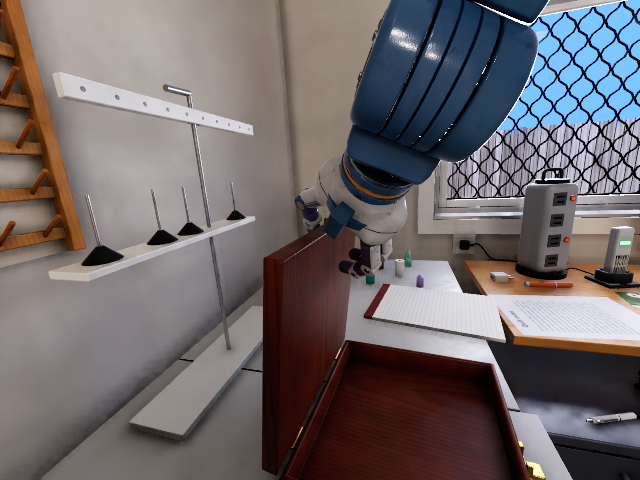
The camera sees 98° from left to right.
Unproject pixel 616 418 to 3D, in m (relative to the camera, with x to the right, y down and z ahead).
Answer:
(0.524, 0.315, 0.494)

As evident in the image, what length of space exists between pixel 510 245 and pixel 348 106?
0.852 meters

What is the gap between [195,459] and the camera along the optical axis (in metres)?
0.371

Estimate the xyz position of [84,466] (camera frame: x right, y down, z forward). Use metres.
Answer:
(-0.312, 0.300, 0.371)

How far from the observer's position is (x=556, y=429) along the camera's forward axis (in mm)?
491

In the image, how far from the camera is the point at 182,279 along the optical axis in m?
0.632

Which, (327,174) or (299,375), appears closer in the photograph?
(327,174)

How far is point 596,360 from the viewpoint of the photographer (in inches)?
25.57

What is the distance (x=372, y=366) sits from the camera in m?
0.512

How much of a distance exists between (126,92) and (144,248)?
0.202m

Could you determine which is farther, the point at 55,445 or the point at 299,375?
the point at 55,445

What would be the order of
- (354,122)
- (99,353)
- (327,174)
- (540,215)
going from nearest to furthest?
(354,122), (327,174), (99,353), (540,215)

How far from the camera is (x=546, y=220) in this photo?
862mm

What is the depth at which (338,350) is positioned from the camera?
50.6 centimetres

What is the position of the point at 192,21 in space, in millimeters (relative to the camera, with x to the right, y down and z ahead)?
(-299, -513, 656)

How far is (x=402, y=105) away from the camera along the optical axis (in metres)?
0.133

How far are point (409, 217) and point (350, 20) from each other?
79.4 centimetres

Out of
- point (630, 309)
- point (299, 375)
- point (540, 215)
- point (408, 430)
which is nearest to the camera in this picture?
point (299, 375)

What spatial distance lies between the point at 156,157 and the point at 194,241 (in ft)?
0.803

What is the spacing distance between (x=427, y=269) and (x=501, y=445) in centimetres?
67.3

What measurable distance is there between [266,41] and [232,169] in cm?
55.5

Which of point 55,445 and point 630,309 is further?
point 630,309

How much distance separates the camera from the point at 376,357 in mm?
523
